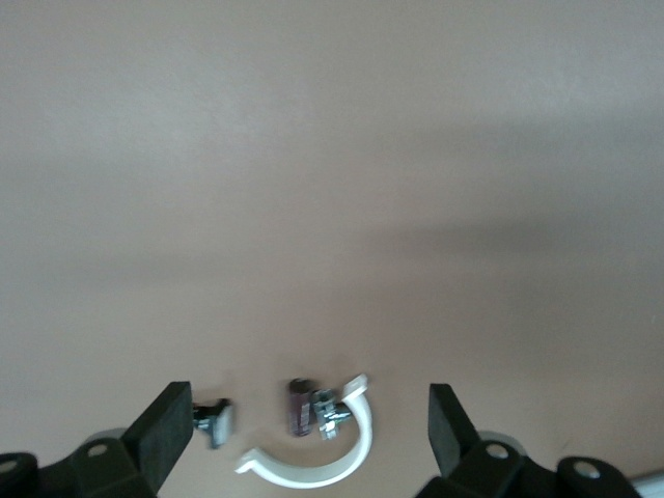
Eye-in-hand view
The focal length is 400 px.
The estimated depth of the spot at x=385, y=37 from the camera is 14 inches.
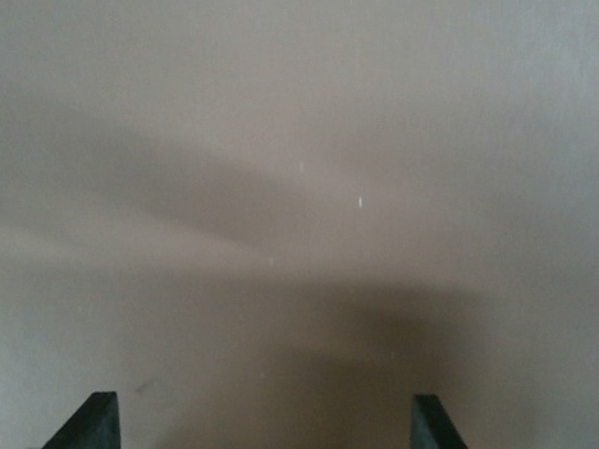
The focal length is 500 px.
The estimated depth of the spot at x=320, y=122 from the camera is 9 inches.
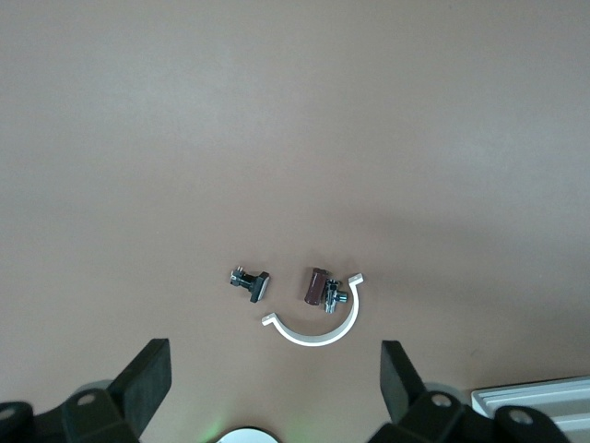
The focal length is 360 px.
The estimated depth of the spot at x=20, y=126 from the camera is 24 inches.
